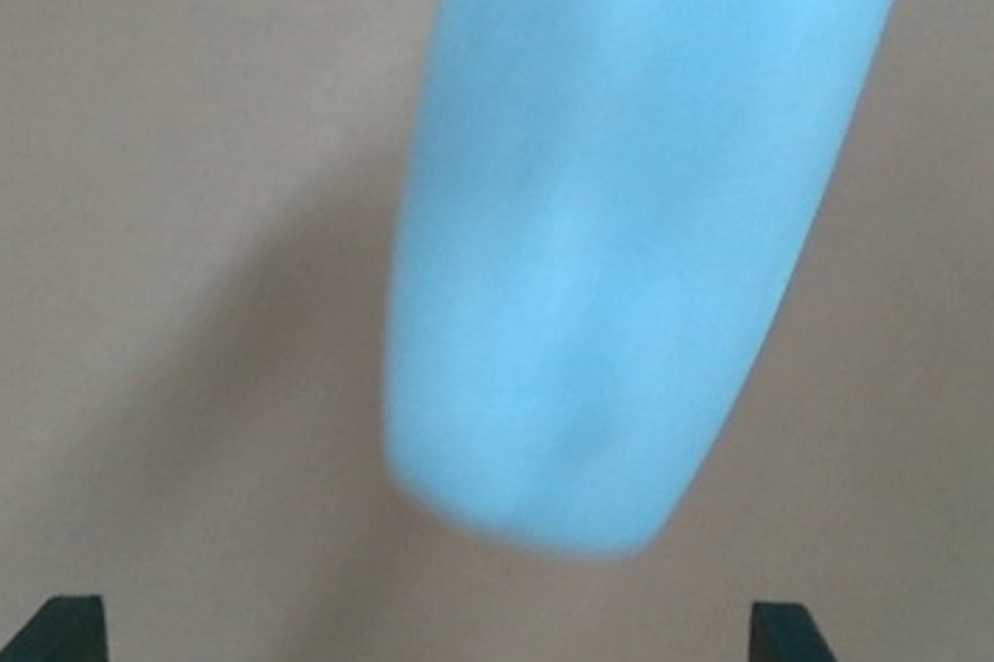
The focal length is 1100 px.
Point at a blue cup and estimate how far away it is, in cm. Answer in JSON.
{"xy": [651, 43], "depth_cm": 19.3}
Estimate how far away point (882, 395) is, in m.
0.679
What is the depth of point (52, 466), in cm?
56.1
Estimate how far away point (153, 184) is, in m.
0.613
